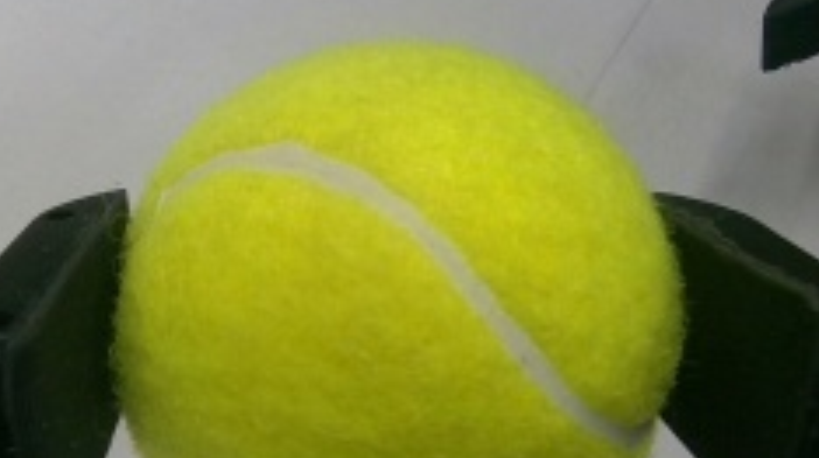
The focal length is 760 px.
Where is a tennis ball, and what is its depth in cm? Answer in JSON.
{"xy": [400, 309], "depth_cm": 7.6}
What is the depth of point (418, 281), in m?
0.076
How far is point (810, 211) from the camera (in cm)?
25.6
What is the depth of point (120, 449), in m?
0.187
